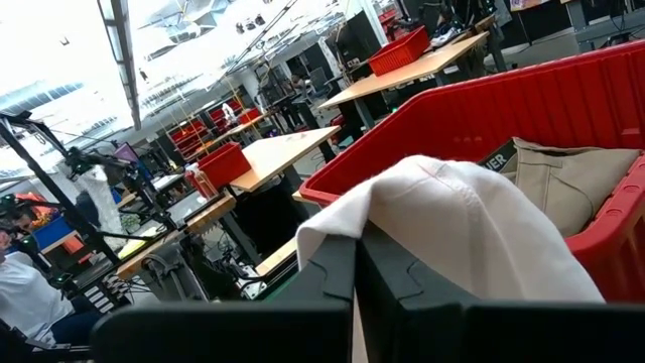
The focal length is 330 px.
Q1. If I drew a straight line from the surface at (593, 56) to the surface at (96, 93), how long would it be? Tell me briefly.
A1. 542.1cm

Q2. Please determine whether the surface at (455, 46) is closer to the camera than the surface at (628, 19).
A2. No

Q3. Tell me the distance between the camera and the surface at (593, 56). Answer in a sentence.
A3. Its depth is about 51.6cm.

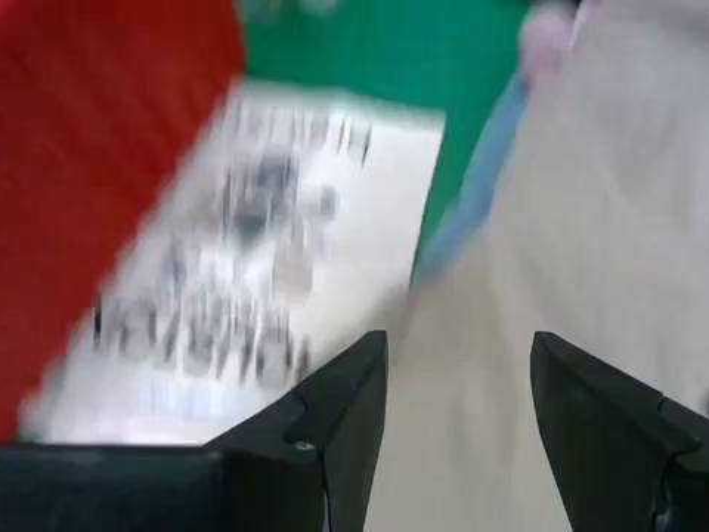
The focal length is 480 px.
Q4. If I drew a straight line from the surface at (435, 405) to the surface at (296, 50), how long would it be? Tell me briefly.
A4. 38.2cm

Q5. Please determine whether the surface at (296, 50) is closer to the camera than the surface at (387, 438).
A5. No

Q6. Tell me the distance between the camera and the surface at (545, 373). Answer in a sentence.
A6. Its depth is about 9.0cm.

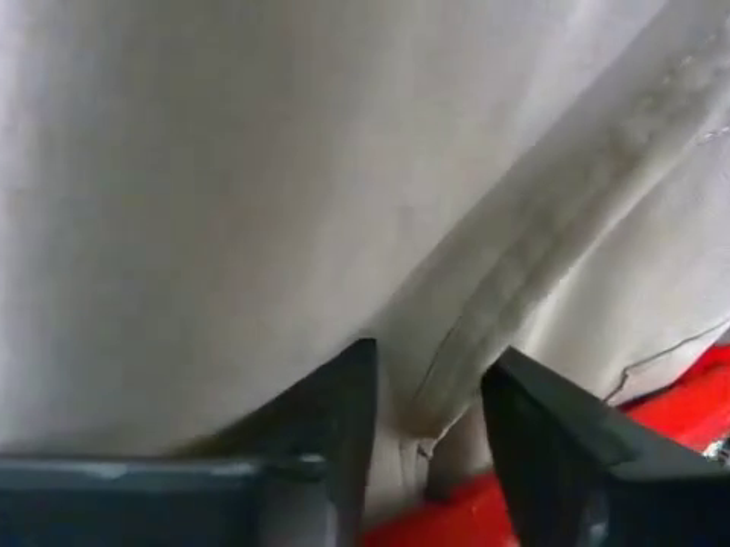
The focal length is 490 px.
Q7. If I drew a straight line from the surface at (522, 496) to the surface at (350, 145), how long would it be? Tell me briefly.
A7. 6.4cm

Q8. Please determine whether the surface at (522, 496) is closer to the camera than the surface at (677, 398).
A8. Yes

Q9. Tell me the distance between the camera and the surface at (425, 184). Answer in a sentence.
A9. Its depth is about 8.8cm.

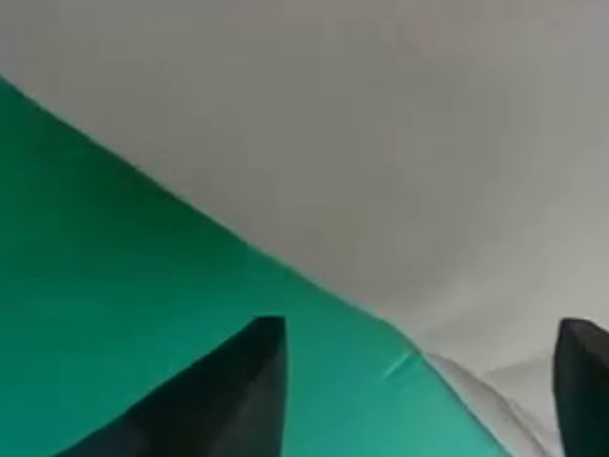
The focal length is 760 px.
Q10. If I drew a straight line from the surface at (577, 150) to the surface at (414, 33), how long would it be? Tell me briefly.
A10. 4.1cm

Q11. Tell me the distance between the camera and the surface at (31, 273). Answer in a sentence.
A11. Its depth is about 11.7cm.

